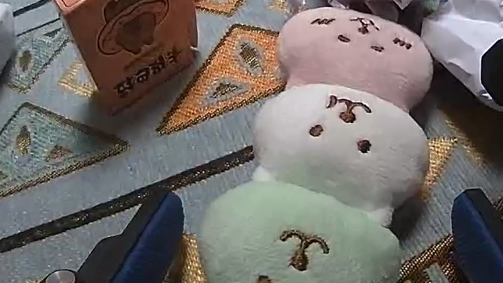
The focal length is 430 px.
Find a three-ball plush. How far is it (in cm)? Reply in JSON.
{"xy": [320, 172], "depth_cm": 11.0}
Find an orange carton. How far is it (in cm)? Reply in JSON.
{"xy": [131, 19], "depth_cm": 12.8}
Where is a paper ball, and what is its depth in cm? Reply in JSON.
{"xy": [494, 12], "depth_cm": 13.5}
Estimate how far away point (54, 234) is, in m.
0.118
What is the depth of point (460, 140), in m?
0.148
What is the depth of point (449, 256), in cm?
12.1
